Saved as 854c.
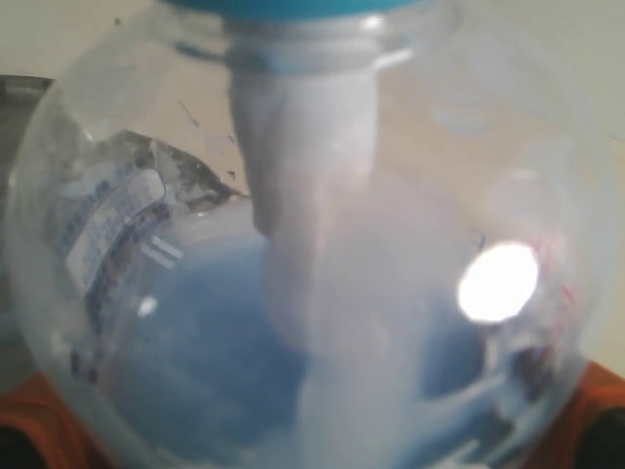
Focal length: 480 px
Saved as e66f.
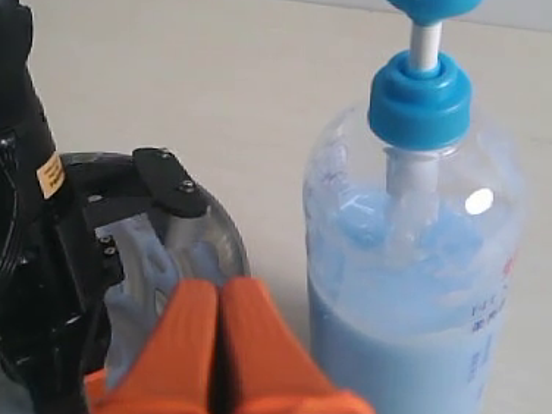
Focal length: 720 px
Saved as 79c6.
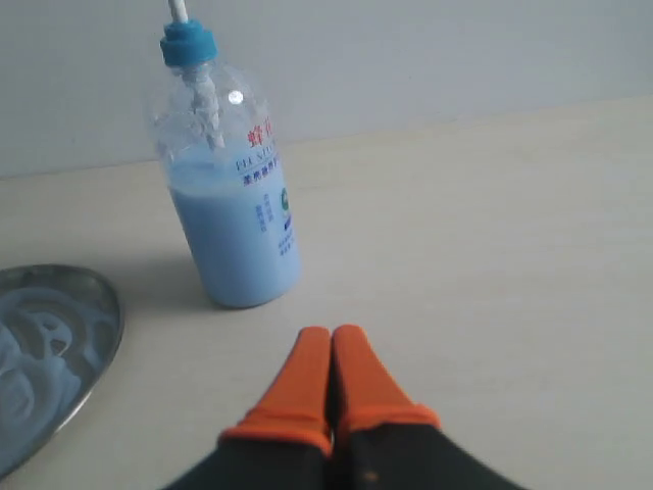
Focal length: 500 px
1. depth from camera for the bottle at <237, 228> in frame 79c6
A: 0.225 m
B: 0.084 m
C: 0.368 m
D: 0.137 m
C
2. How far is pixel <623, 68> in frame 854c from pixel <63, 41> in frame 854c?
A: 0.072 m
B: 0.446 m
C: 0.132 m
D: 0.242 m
B
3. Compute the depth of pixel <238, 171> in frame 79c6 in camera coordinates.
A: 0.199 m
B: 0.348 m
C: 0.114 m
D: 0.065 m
B
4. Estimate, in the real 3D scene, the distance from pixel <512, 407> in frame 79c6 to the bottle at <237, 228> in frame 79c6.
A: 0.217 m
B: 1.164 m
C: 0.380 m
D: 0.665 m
A
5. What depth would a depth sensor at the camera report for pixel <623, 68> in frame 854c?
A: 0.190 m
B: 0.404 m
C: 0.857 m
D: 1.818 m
B
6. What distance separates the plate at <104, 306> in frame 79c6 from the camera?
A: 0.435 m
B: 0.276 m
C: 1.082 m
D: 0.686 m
A
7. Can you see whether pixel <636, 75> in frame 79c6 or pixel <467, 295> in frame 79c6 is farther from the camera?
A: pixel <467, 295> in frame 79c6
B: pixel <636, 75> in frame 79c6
B
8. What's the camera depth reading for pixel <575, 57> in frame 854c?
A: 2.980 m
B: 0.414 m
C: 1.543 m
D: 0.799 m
B
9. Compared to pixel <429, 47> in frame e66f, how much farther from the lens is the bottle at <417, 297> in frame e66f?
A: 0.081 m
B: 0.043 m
B
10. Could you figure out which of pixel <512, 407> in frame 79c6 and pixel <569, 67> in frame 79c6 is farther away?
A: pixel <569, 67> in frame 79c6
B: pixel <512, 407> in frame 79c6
A
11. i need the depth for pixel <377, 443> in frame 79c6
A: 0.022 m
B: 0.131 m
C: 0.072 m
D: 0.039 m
C
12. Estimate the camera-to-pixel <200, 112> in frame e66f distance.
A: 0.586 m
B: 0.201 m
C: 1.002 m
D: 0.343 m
A
